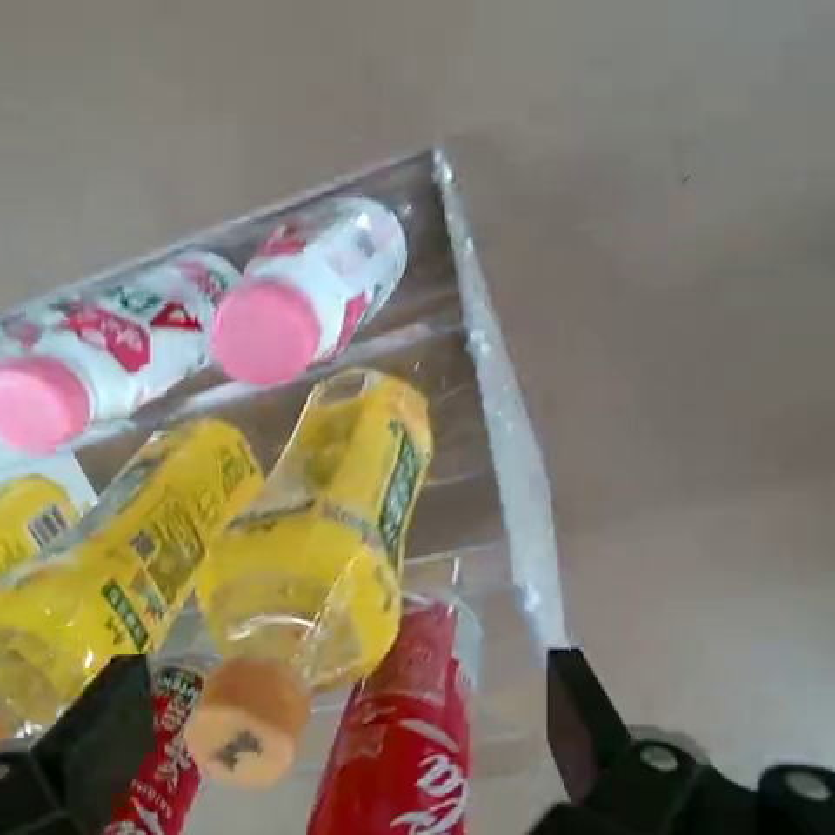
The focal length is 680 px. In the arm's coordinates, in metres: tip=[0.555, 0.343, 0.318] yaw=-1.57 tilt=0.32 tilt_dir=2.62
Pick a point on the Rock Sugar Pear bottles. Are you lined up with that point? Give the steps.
Rock Sugar Pear bottles: at (320, 521)
Where the gripper would land: (459, 322)
Error right in the image ~ -0.025 m
Error up in the image ~ -0.002 m
Image right, in the arm's axes = (cos(yaw), sin(yaw)) = (cos(-1.57), sin(-1.57)) = (0.001, -1.000)
Image up, in the arm's axes = (-sin(yaw), cos(yaw)) = (1.000, 0.001)
Move = error right * image right + error up * image up = -0.025 * (0.001, -1.000) + (-0.002) * (1.000, 0.001) = (-0.002, 0.025) m
Goal = tip + move = (0.555, 0.343) + (-0.002, 0.025) = (0.553, 0.368) m
Length of the move = sqrt((-0.002)**2 + 0.025**2) = 0.025 m
Lined up (within 0.02 m)? 0.025 >= 0.02, so no
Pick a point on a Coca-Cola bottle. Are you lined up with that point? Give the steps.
Coca-Cola bottle: at (400, 738)
Where the gripper would land: (459, 322)
Error right in the image ~ 0.003 m
Error up in the image ~ -0.075 m
Image right, in the arm's axes = (cos(yaw), sin(yaw)) = (cos(-1.57), sin(-1.57)) = (0.001, -1.000)
Image up, in the arm's axes = (-sin(yaw), cos(yaw)) = (1.000, 0.001)
Move = error right * image right + error up * image up = 0.003 * (0.001, -1.000) + (-0.075) * (1.000, 0.001) = (-0.075, -0.003) m
Goal = tip + move = (0.555, 0.343) + (-0.075, -0.003) = (0.480, 0.340) m
Length of the move = sqrt((-0.075)**2 + (-0.003)**2) = 0.075 m
Lined up (within 0.02 m)? 0.075 >= 0.02, so no
